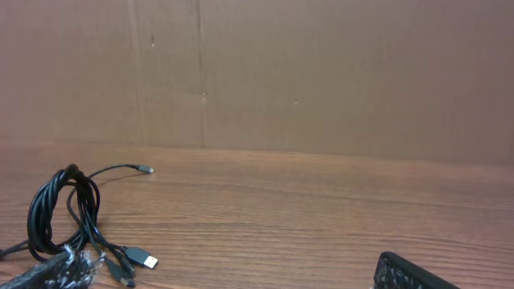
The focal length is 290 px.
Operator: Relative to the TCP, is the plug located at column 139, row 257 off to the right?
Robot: No
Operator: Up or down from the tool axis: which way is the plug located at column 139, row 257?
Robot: Down
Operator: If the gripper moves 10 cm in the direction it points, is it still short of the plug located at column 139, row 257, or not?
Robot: Yes
